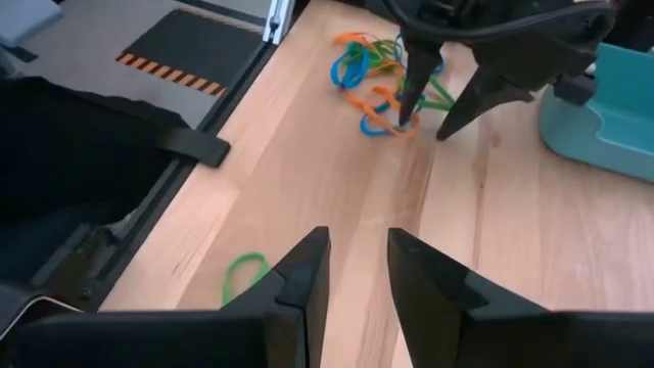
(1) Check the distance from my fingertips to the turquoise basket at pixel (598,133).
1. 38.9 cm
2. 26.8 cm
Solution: 2
